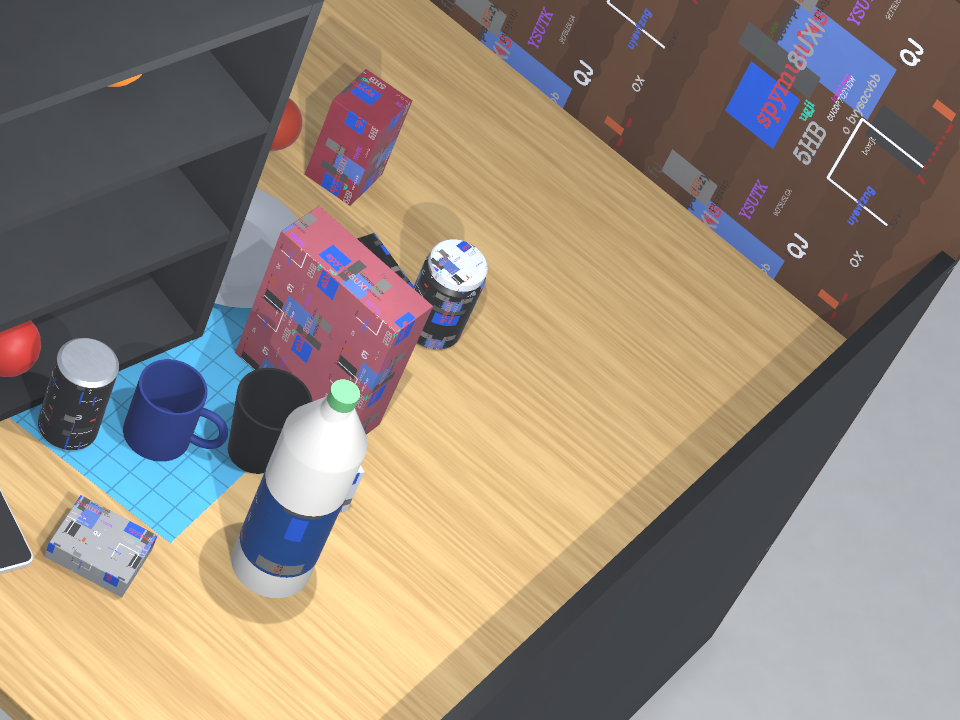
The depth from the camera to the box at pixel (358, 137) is 3.43 metres.
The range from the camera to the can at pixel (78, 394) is 3.08 metres.
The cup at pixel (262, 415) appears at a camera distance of 3.24 metres.
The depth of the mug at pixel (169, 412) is 3.13 metres.
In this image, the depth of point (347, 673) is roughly 3.09 metres.
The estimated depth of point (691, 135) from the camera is 3.60 metres.
